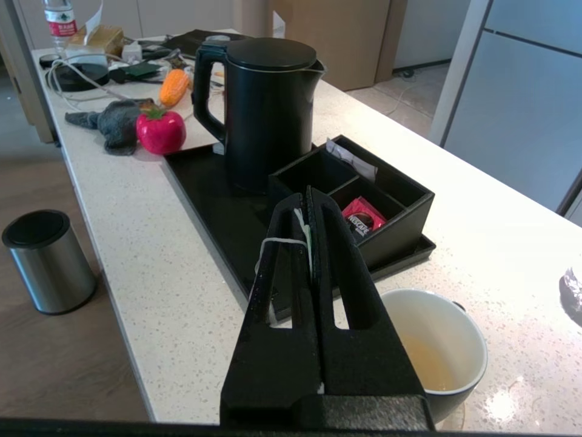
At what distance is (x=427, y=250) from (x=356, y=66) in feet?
9.37

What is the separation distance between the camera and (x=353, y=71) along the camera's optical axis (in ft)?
10.02

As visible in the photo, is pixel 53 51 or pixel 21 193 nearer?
pixel 53 51

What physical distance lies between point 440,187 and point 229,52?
37.3 centimetres

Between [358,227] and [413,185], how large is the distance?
0.08m

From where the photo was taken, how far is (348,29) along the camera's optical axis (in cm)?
284.8

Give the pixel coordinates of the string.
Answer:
[307, 240]

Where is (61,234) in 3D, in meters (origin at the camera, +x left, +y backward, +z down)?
(0.800, -1.319, 0.056)

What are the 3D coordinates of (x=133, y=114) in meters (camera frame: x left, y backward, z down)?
(0.281, -0.684, -0.185)

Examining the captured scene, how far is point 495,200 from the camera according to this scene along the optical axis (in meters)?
0.60

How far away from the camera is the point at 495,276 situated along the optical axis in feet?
1.56

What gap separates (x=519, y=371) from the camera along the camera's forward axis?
0.38 meters

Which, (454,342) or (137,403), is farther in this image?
(137,403)

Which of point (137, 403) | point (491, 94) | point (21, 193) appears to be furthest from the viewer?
point (21, 193)

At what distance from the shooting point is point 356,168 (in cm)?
49.4

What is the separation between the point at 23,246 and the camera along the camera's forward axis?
1241mm

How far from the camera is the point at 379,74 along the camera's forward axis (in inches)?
125.23

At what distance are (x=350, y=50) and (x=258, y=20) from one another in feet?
2.45
